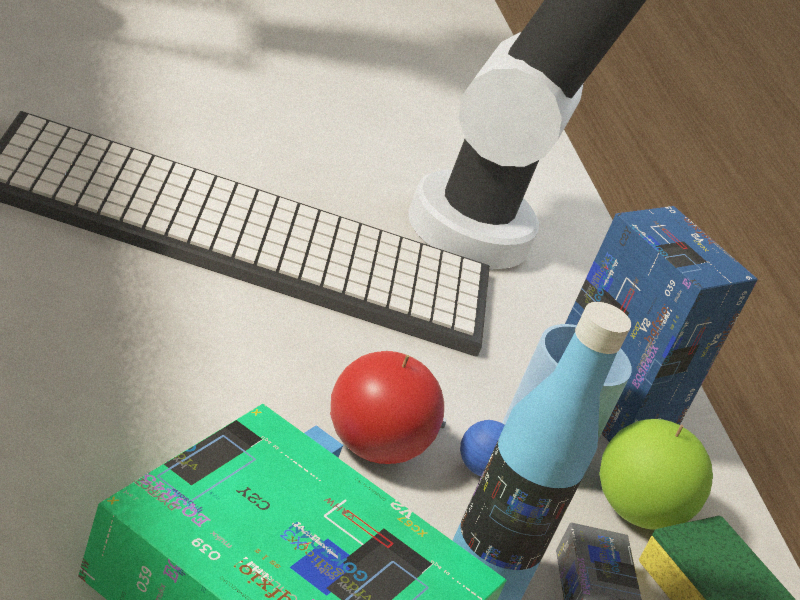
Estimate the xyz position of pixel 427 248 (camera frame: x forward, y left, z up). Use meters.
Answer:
(1.385, -0.024, 0.045)

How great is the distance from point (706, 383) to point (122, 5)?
1.523 metres

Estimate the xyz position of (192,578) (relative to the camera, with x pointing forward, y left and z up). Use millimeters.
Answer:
(912, 120, -162)

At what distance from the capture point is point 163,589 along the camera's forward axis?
3.048ft

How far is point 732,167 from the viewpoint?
3.599 metres

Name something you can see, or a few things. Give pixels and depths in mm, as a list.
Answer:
- keyboard (243,232): 1318 mm

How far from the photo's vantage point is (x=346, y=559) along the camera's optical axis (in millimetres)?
963

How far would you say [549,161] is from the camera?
163.7 cm

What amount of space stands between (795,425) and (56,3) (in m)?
1.684

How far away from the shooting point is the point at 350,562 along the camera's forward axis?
962mm

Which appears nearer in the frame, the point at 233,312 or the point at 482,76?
the point at 233,312

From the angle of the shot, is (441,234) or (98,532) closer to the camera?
(98,532)

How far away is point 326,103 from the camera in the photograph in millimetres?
1586

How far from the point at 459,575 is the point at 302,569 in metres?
0.104

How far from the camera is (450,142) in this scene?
5.255ft

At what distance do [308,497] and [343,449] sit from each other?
155 mm

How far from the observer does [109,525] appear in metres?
0.937

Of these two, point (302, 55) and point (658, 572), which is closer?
point (658, 572)
